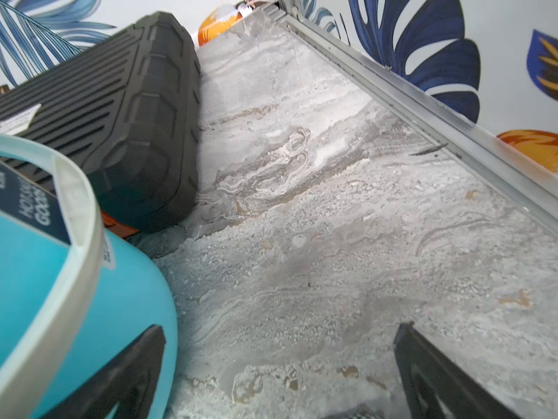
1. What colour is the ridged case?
The ridged case is black.
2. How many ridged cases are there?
Just one.
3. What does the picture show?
A blue container with a pale rim and a dark ridged case sit on a grey marbled surface beside leaf-patterned panels, with two dark gripper fingers at the bottom.
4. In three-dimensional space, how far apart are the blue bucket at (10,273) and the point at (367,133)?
22.3cm
